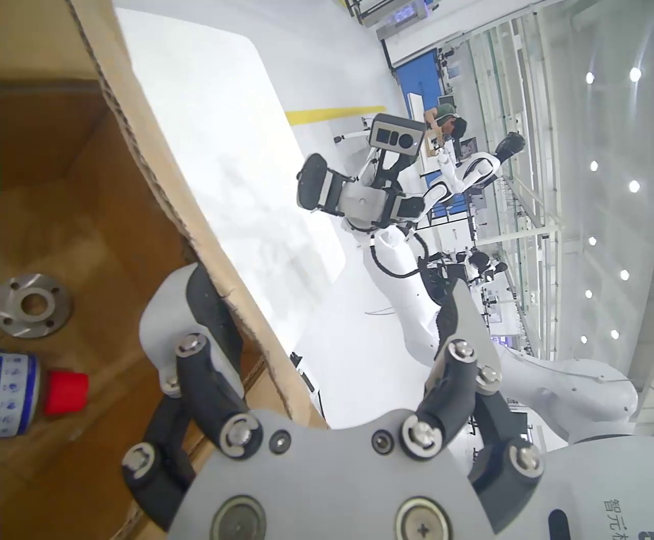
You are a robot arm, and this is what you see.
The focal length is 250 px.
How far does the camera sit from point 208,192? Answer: 37 centimetres
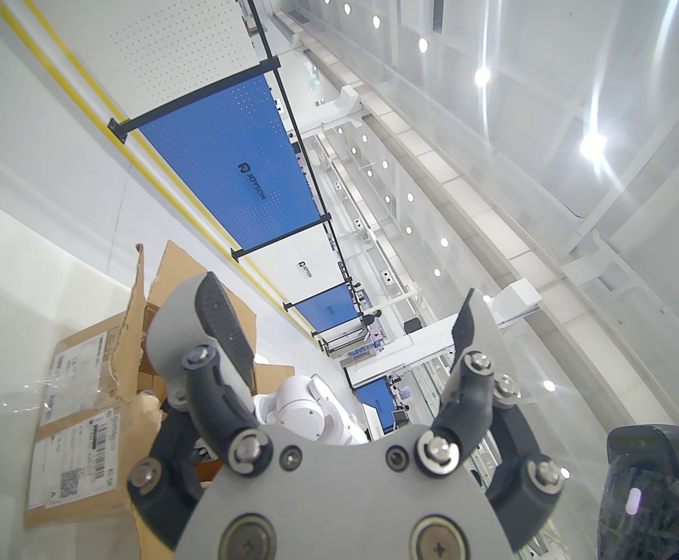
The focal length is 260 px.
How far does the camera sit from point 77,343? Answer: 34 centimetres
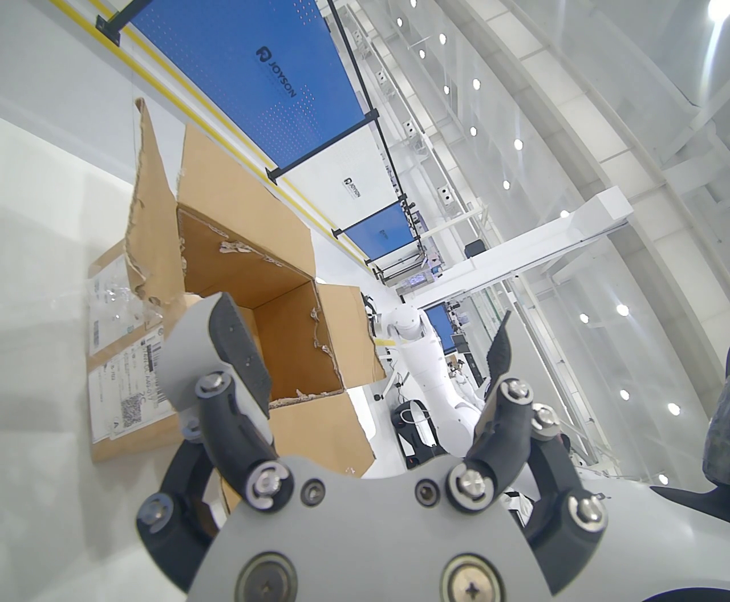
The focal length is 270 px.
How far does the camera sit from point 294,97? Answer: 197 centimetres
